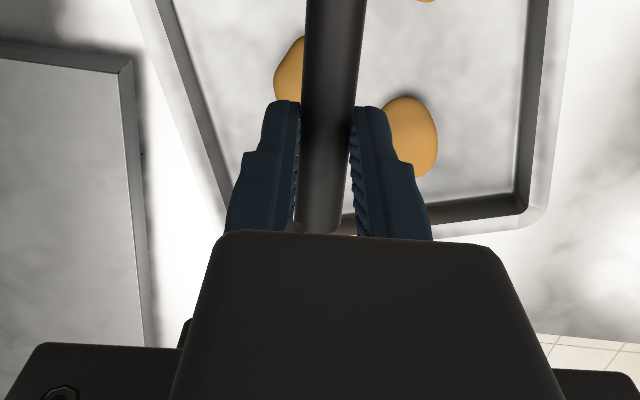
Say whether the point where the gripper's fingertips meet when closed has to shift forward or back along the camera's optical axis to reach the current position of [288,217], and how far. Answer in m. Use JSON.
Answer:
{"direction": "back", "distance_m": 0.059}

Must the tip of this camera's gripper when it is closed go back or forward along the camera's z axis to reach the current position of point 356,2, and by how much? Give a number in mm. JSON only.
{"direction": "back", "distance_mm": 30}

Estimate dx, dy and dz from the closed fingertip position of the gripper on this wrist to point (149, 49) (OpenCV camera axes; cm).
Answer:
(-14.8, -10.3, 24.3)

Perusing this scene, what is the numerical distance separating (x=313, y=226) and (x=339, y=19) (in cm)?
7.2

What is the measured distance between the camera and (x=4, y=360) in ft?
2.142

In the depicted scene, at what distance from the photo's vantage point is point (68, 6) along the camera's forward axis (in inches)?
16.86

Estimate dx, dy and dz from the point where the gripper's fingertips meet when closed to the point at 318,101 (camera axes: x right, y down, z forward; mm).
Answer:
(-2, -5, -17)

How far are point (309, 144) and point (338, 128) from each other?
11mm

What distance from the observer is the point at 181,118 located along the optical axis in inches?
17.57

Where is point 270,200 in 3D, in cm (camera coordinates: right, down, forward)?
(-1.1, 0.0, 11.0)

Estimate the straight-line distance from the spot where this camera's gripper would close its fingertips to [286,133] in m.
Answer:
0.029

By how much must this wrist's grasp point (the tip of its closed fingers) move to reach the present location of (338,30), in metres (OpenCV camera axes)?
(0.003, -0.023, -0.028)

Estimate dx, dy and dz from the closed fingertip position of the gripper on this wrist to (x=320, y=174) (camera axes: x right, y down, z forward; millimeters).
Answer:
(-2, 17, -4)

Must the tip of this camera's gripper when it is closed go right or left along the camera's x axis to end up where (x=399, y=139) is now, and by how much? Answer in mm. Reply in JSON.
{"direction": "right", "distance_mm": 76}

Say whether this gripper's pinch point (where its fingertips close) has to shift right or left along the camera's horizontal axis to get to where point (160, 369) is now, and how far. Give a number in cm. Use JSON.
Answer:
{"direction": "left", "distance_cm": 2.2}

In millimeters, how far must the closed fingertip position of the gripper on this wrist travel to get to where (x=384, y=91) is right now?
319

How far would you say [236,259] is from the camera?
47mm

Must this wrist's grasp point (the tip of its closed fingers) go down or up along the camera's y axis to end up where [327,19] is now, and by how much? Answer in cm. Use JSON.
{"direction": "up", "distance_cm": 2.6}

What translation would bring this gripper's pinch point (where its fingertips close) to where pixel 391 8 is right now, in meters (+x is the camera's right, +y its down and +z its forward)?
(0.062, -0.145, 0.258)
